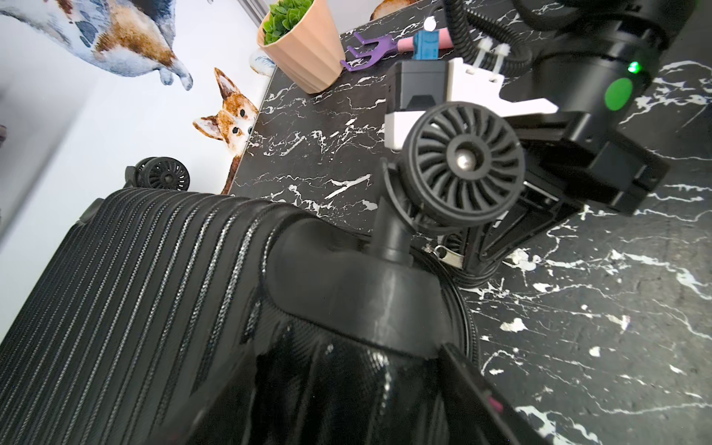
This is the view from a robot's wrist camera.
What's the camera depth reading for the black wheel seen at [461, 161]? Tell me briefly.
It's roughly 9.9 centimetres from the lens.
The black wheel seen at [461, 161]: how wide? Tell me briefly.
Around 4.8 centimetres across.
